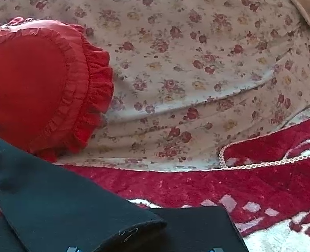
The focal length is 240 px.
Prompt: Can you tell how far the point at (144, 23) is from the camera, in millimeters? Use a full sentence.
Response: The point at (144, 23) sits 535 millimetres from the camera.

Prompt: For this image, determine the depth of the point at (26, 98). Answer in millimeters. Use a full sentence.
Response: The range from the camera to the point at (26, 98) is 379 millimetres.

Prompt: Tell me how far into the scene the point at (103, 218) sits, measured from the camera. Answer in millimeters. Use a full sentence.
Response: The distance from the camera to the point at (103, 218) is 204 millimetres.

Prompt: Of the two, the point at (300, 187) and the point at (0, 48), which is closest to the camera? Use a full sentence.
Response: Of the point at (300, 187) and the point at (0, 48), the camera is closer to the point at (300, 187).

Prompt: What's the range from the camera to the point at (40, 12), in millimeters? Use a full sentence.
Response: The point at (40, 12) is at a depth of 504 millimetres.

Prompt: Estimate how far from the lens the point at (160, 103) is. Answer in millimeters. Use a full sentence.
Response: Measured from the camera, the point at (160, 103) is 490 millimetres away.

